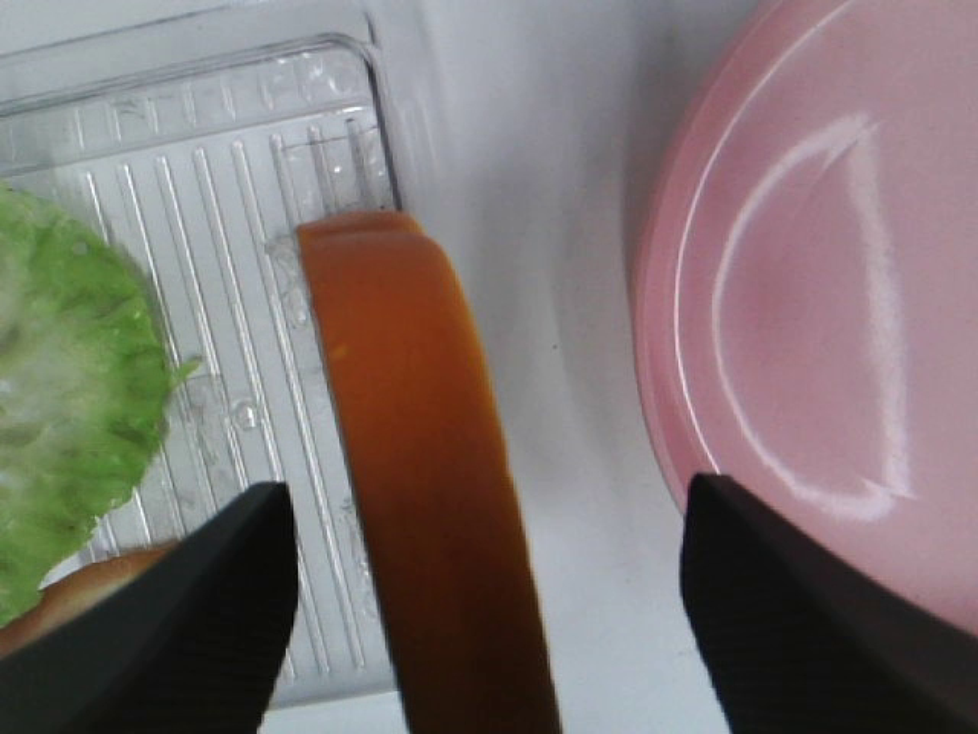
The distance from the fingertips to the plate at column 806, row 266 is 5.2 in.
